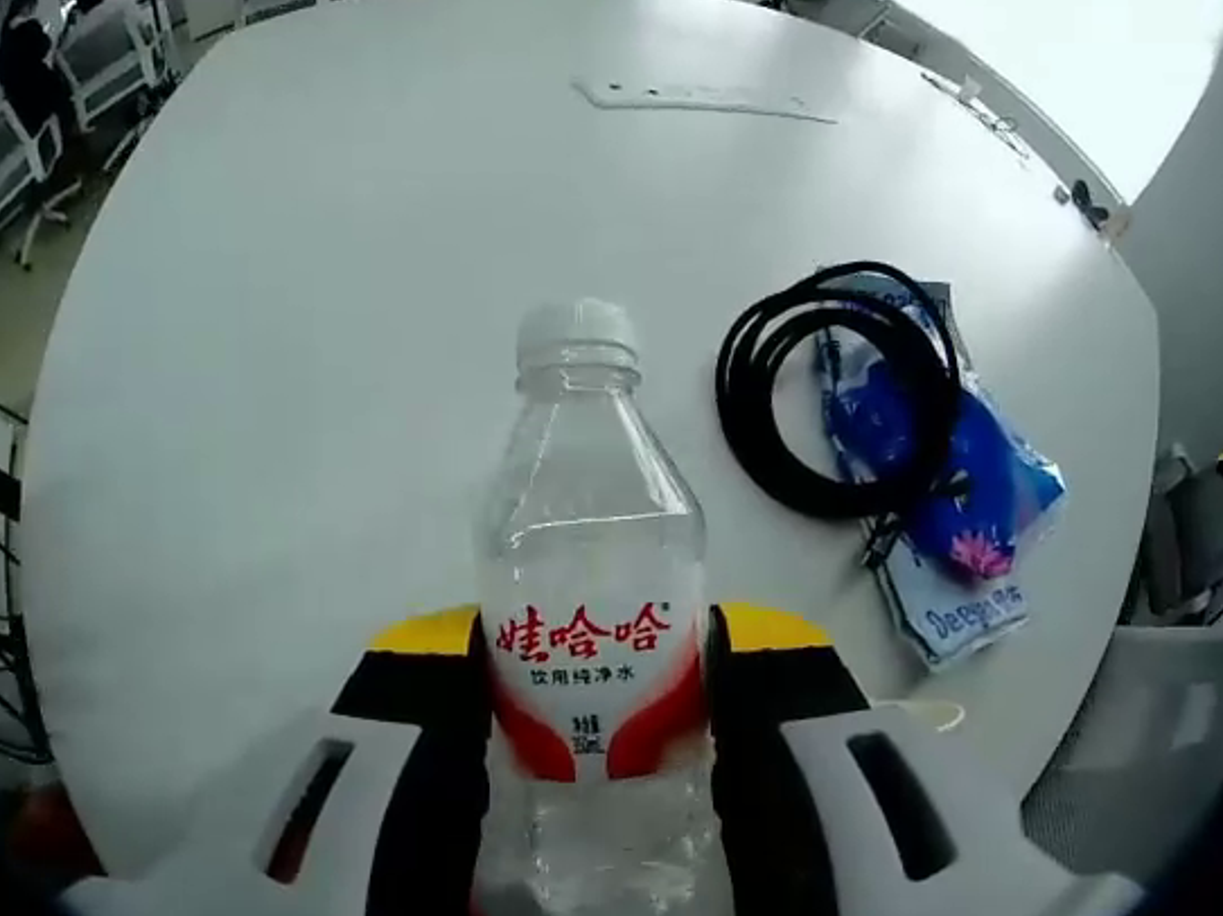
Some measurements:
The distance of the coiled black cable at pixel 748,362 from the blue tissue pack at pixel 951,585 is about six inches.
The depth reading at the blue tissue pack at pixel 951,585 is six inches.
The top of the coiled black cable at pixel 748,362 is two inches above the work surface.
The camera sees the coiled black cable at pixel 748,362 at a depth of seven inches.
